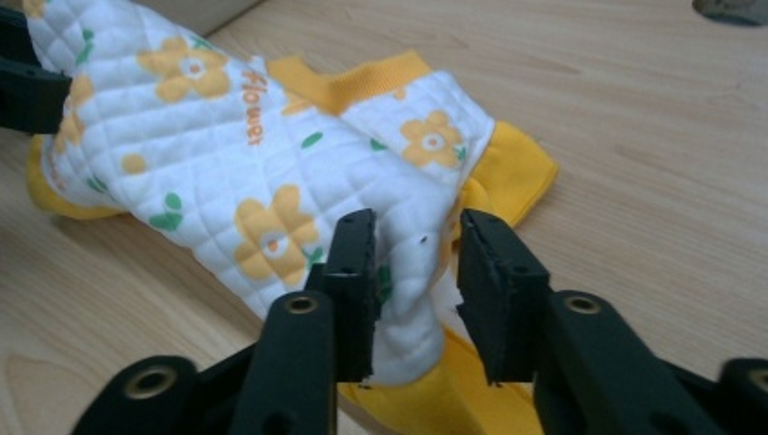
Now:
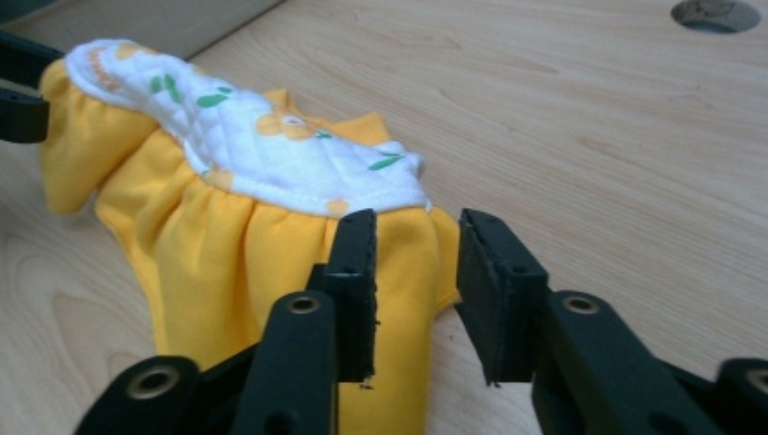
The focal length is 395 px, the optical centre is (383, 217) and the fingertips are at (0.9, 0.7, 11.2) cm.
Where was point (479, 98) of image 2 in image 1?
[496, 104]
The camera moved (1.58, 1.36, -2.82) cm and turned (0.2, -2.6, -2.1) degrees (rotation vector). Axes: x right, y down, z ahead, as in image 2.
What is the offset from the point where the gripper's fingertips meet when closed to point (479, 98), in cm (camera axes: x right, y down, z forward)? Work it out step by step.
In image 1: (496, 104)
Lens distortion: small
With the camera's turn undone = (496, 104) rotated by (-0.2, 2.6, 2.1) degrees = (520, 108)
Disparity in x = 520 - 479 = 41 px
Pixels from centre = 520 - 383 = 137 px
Depth = (focal length * move right - pixels from centre * move ahead) / disparity = (395 * 1.58 - 137 * (-2.82)) / 41 = (624.1 - (-386.34)) / 41 = 1010.44 / 41 = 24.6 cm
Right of the camera = (x - centre x) * depth / focal length = (479 - 383) * 24.6 / 395 = 6.0 cm
Down from the camera = (y - centre y) * depth / focal length = (98 - 217) * 24.6 / 395 = -7.4 cm
Offset = (right, down, depth) - fingertips = (6.0, -7.4, 24.6) - (0.9, 0.7, 11.2) = (5.1, -8.1, 13.4) cm
Between the fingers? no
